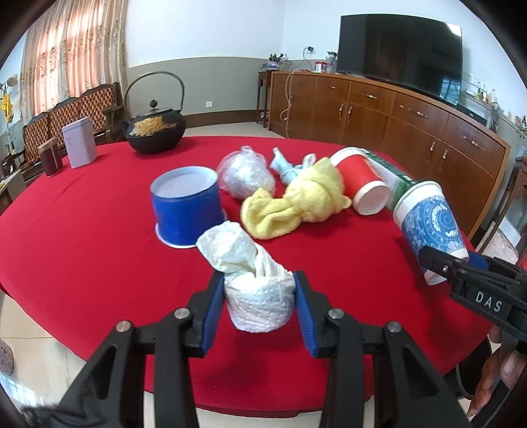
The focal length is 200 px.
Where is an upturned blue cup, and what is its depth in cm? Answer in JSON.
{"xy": [186, 206], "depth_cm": 16.9}
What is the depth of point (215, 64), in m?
1.886
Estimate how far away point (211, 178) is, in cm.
19.3
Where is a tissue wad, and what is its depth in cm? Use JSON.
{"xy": [254, 286], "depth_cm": 9.5}
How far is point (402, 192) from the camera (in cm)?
22.0
